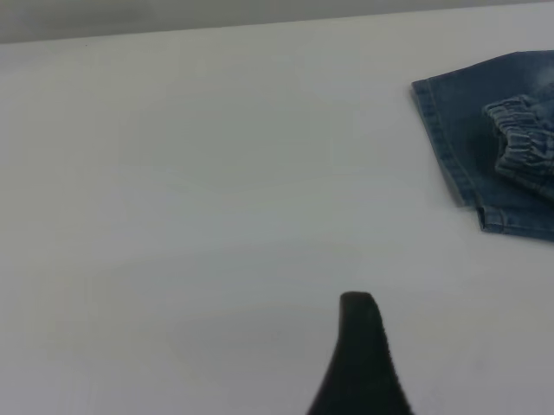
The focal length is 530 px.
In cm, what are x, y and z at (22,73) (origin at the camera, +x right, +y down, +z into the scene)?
(-31.8, -17.2, 65.2)

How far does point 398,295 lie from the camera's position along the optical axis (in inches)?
18.63

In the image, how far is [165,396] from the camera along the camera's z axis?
0.425 metres

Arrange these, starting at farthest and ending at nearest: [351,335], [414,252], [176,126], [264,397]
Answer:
[176,126]
[414,252]
[264,397]
[351,335]

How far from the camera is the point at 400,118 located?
1.952 ft

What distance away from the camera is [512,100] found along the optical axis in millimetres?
530

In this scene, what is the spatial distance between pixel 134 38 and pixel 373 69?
1.007 feet

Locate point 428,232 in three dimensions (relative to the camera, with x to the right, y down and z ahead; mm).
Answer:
(140, 18, 510)

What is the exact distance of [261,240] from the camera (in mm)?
507

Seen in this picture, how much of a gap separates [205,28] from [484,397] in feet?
1.903

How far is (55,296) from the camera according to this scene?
0.479 meters

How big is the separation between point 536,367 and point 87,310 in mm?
381

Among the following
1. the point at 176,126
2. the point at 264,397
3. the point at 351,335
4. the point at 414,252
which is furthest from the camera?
the point at 176,126

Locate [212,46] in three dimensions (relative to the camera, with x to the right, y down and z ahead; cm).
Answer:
(-8.9, -21.2, 67.5)

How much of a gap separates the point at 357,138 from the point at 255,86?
14.3cm

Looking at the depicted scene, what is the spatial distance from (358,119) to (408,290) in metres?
0.214

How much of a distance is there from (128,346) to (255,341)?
0.352 ft

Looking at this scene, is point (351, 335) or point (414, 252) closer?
point (351, 335)

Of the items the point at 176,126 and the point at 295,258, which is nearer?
the point at 295,258

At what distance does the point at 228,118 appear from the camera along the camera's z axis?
1.977 feet

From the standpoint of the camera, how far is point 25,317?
0.468 meters

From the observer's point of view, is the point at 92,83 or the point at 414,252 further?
the point at 92,83

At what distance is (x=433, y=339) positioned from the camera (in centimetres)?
45.0
